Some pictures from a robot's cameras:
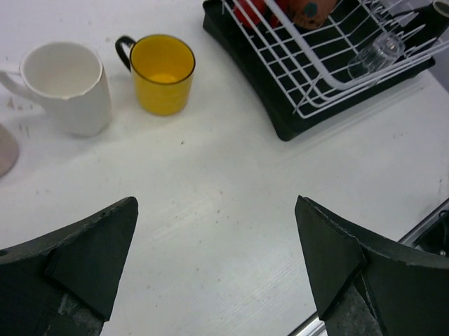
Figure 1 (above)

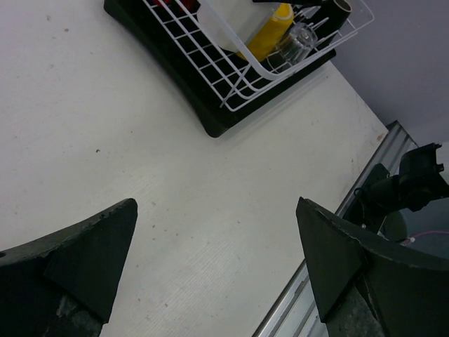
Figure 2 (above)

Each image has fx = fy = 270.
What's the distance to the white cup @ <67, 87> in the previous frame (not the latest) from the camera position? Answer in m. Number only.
0.344
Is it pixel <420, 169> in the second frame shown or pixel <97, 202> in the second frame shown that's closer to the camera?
pixel <97, 202> in the second frame shown
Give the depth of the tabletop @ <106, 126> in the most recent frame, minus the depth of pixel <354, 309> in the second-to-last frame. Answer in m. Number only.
0.277
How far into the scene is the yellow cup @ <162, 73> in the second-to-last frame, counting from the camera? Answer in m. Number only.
0.439
